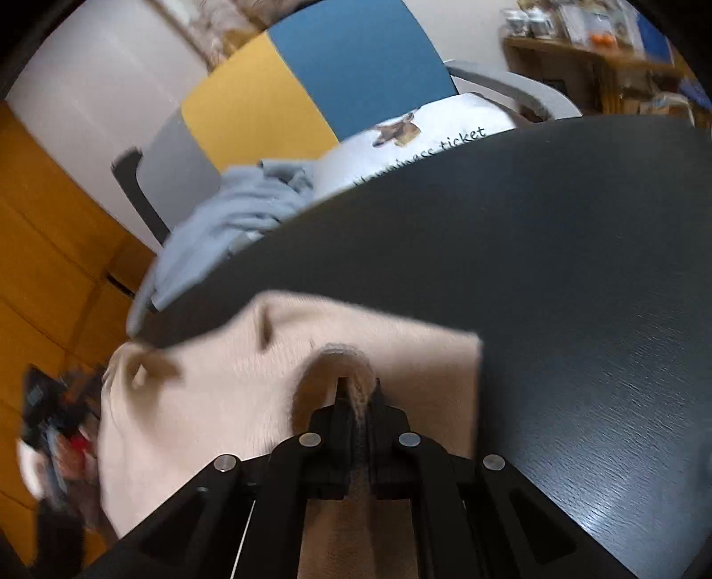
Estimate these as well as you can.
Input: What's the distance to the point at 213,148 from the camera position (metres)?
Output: 0.669 metres
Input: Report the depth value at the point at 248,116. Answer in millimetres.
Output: 602 millimetres
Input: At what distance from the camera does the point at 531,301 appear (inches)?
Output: 4.9 inches
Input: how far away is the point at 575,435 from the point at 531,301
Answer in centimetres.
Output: 7.3 centimetres
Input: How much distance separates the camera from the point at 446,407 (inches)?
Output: 4.6 inches
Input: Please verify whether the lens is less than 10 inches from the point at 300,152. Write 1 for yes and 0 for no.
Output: 0
